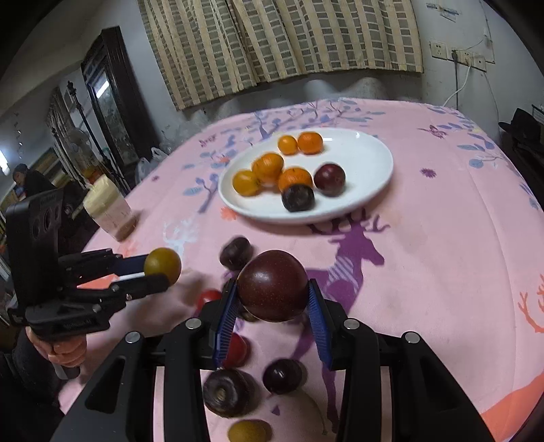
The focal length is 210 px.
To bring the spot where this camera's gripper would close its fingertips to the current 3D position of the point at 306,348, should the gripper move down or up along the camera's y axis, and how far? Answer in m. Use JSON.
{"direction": "down", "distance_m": 0.055}

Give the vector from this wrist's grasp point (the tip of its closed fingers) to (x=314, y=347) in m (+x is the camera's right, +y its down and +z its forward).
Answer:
(0.031, 0.054, 0.015)

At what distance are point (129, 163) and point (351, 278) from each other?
193.8cm

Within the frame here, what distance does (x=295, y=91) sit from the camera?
90.3 cm

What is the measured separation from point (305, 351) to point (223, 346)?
9.6cm

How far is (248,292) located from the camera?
0.346 feet

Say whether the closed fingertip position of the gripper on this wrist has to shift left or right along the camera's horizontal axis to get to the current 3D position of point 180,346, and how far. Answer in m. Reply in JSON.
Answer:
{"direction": "left", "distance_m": 0.035}

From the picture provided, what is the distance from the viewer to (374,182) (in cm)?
23.6

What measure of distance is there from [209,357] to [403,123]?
524 mm

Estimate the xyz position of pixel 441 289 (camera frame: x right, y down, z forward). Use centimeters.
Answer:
(14.7, 5.1, 13.4)

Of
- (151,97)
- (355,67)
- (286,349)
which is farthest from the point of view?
(151,97)

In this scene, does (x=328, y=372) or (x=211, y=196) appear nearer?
(x=328, y=372)

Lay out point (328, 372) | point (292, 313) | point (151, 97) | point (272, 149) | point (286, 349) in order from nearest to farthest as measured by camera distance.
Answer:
point (292, 313) < point (328, 372) < point (286, 349) < point (272, 149) < point (151, 97)

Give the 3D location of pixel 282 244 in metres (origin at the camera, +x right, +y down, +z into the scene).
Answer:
(0.010, 0.014, 0.227)

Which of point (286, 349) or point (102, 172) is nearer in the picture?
point (286, 349)

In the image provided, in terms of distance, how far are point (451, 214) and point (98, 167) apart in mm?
2886

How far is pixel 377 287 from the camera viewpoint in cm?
16.0

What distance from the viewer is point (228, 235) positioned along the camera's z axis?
0.260 meters

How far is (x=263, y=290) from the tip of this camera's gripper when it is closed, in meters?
0.029

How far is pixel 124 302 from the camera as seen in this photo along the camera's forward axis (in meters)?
0.127

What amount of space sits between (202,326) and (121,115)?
5.804 ft

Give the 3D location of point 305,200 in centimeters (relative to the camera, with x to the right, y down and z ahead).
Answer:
(3.6, -3.4, 22.9)

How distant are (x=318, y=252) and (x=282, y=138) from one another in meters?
0.240

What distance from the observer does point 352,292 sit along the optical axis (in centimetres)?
16.6

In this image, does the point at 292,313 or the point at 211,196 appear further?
the point at 211,196

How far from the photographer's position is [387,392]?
10.1cm

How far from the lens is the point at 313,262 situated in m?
0.199
